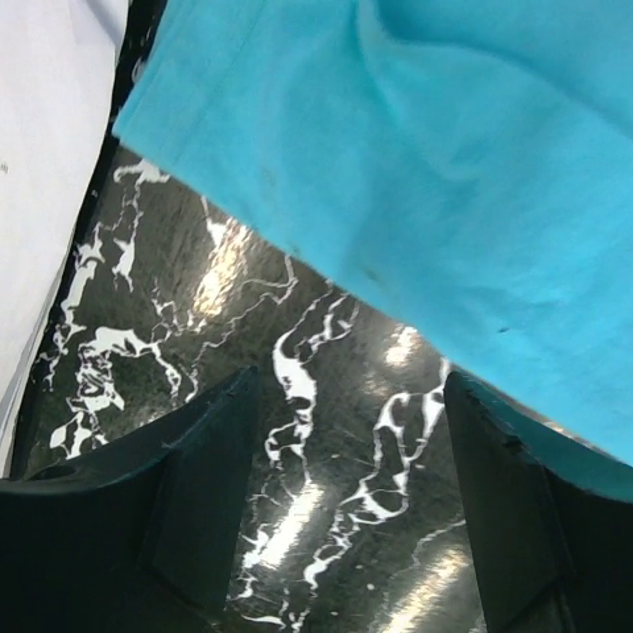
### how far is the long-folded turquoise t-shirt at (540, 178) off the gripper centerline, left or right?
66 mm to the right

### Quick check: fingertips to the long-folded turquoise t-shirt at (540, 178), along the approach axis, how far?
76 mm

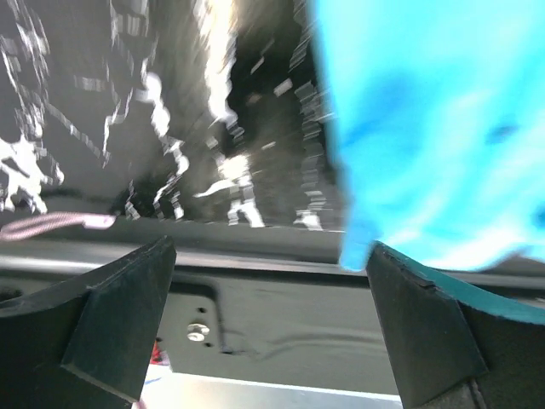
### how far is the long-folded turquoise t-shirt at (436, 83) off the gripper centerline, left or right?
74 mm to the right

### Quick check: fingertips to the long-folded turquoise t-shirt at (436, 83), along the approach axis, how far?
56 mm

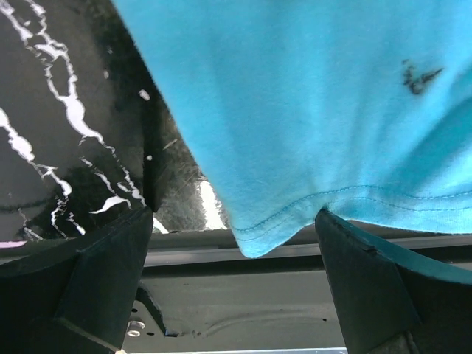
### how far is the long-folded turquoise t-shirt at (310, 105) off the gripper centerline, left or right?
29 mm to the right

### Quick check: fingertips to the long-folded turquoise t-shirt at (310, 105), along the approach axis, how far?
9 mm

